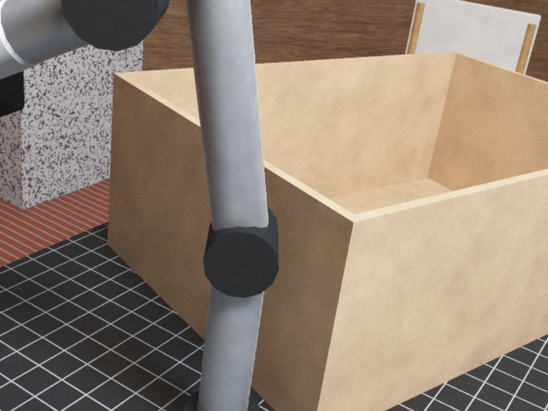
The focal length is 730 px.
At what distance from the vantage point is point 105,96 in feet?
8.865

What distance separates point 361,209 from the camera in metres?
1.107

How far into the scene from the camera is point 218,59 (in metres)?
0.470

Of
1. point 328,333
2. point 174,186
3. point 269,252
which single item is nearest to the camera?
point 269,252

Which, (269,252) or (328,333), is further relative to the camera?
(328,333)

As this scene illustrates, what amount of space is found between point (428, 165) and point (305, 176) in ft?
0.915

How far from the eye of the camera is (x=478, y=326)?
2.443ft

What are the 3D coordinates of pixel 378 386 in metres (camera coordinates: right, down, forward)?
(0.096, 0.165, 0.673)

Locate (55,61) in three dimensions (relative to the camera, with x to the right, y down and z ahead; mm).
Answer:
(-730, -480, 2445)

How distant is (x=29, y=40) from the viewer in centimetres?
43.4

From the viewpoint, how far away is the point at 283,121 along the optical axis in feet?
3.289

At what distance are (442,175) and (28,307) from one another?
0.727 m

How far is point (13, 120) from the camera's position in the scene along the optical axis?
2.432m

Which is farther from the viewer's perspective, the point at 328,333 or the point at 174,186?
the point at 174,186

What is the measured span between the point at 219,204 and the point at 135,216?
0.347 m

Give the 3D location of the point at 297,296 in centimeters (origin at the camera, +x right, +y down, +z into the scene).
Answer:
(2.0, 7.7, 62.3)

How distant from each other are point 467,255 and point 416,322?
78 millimetres

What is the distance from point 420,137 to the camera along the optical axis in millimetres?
1202

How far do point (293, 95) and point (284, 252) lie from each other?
413 millimetres

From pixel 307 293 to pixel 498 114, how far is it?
2.105 feet

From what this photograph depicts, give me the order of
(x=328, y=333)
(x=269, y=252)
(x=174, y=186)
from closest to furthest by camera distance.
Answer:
(x=269, y=252)
(x=328, y=333)
(x=174, y=186)

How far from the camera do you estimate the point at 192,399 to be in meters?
0.626
